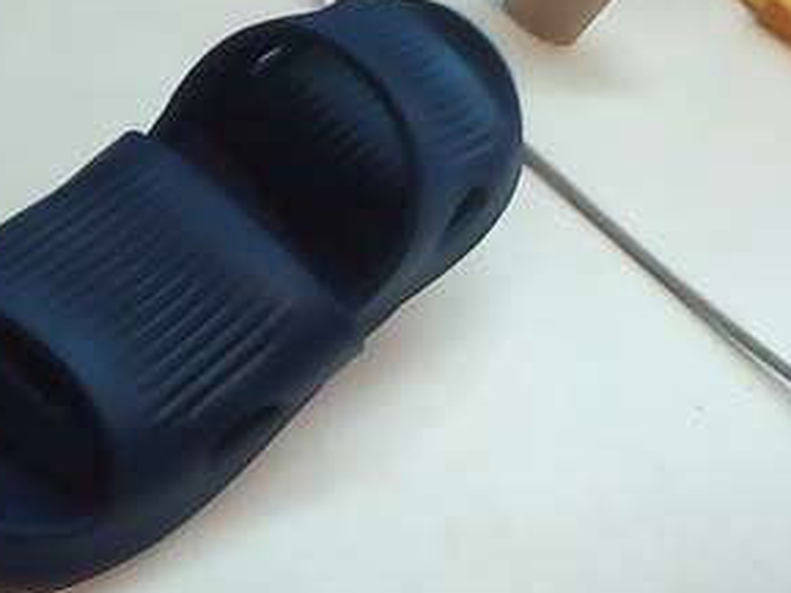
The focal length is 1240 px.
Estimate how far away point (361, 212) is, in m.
0.427
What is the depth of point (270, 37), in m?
0.436
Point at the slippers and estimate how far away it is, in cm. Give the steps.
Position in the image: (163, 278)
Opposite edges: (86, 166), (279, 430)
Apparent size = sqrt((279 - 86)^2 + (430 - 166)^2) = 327 px
Real size: about 10.9 cm
Depth = focal length * real size / apparent size = 1240 * 10.9 / 327 = 41.3 cm
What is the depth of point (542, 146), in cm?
67.1
